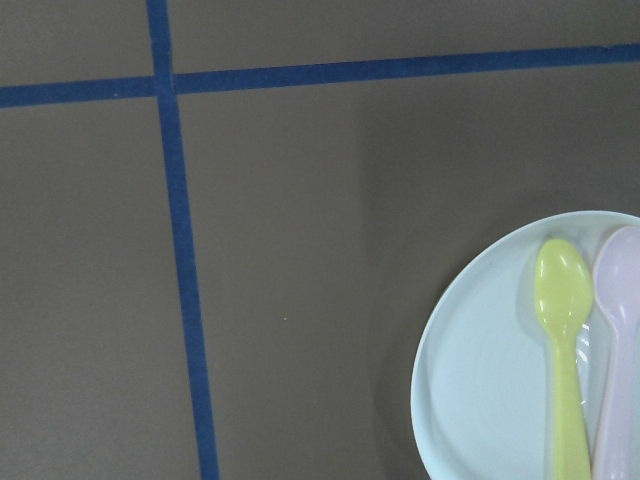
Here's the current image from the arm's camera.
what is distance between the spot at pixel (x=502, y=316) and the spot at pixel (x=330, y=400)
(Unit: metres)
0.106
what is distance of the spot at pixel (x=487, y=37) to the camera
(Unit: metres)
0.244
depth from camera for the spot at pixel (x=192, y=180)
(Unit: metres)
0.239
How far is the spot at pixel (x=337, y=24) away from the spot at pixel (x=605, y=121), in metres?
0.155
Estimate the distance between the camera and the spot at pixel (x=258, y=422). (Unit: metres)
0.256
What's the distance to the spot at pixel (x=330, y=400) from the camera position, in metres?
0.258
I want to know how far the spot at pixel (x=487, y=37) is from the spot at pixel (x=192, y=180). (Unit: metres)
0.171
